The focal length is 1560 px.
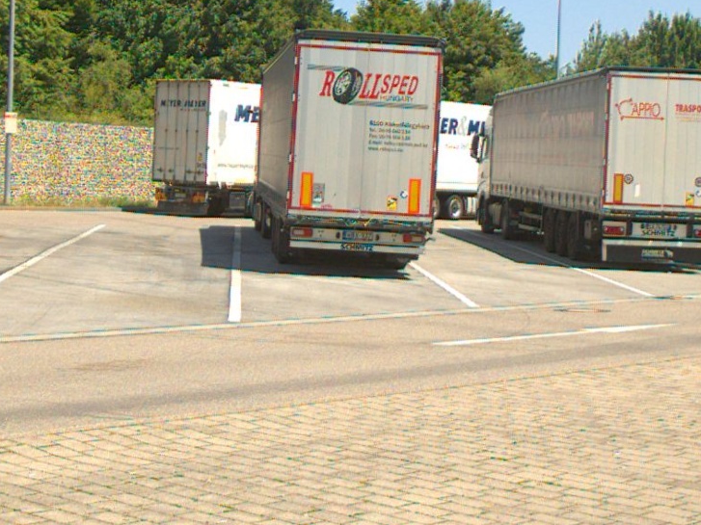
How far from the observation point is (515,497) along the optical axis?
7.50m

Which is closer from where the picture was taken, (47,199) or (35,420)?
(35,420)

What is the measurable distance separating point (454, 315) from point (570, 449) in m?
11.8

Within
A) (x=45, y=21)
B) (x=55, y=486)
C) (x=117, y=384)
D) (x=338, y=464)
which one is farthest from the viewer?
(x=45, y=21)

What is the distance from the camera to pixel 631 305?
23457 millimetres

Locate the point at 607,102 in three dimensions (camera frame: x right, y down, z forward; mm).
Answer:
(5254, -3126, 32080)

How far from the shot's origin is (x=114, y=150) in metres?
51.6

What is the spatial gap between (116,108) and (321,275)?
99.9ft

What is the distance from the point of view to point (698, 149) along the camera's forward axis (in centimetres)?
3248

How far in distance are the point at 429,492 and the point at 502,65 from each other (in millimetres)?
65759

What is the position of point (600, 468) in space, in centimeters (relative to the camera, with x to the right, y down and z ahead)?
(131, 104, 836)

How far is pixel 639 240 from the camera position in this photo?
32.6m

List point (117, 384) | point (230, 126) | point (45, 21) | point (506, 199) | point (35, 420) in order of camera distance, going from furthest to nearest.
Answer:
point (45, 21) → point (230, 126) → point (506, 199) → point (117, 384) → point (35, 420)

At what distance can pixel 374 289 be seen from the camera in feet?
80.1

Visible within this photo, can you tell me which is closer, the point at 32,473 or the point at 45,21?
the point at 32,473

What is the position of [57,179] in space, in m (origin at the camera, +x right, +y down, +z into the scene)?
(-9.42, -2.55, 49.64)

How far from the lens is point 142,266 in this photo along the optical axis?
2658 cm

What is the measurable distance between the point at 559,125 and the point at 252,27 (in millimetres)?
25012

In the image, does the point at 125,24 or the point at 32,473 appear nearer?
the point at 32,473

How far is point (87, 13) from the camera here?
55.0 metres

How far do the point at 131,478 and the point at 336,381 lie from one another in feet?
17.3

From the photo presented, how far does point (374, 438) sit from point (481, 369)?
191 inches

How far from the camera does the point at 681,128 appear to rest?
3243cm
